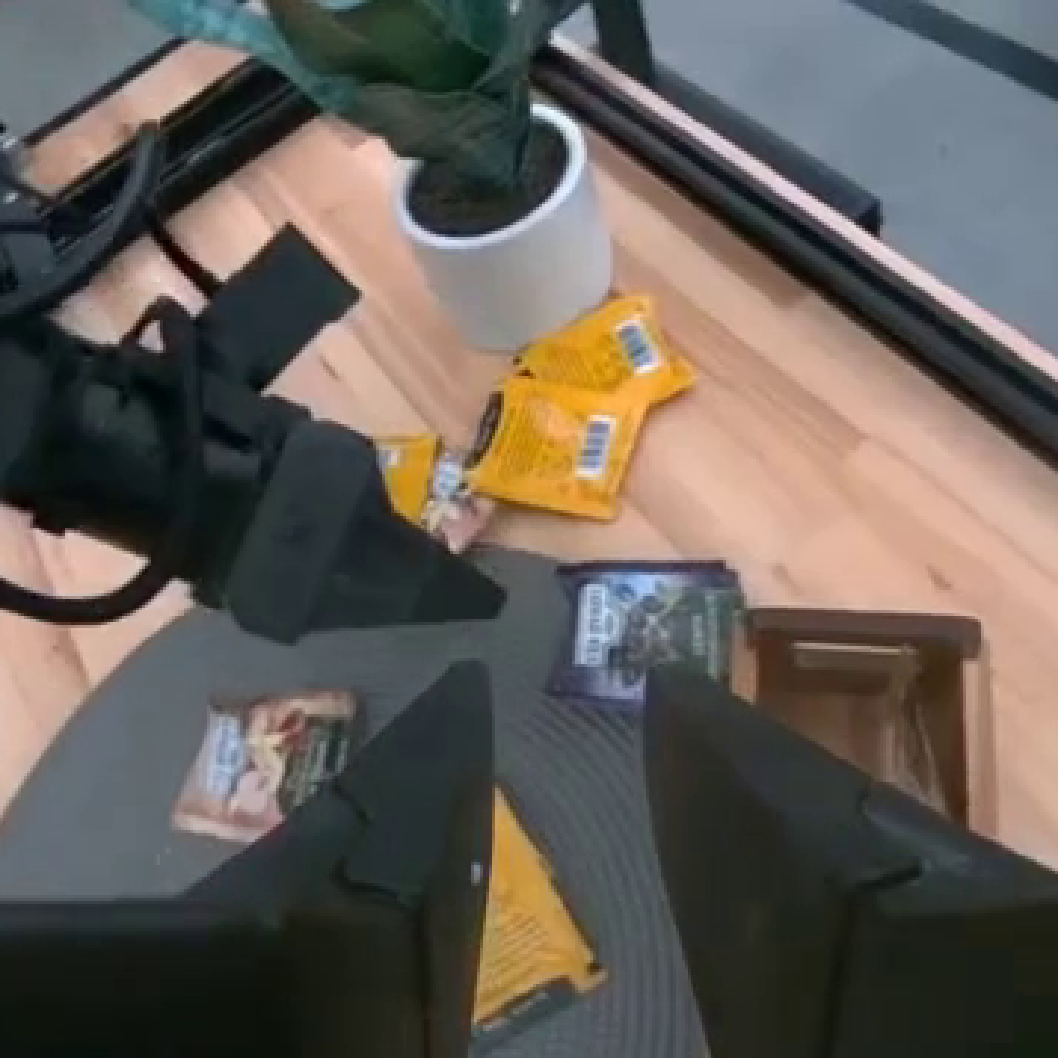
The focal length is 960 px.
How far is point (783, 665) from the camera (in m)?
0.321
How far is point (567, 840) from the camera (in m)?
0.357
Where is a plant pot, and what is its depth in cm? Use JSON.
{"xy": [523, 277], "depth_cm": 44.2}
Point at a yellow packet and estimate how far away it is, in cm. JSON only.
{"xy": [555, 448], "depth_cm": 43.6}
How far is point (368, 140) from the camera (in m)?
0.607
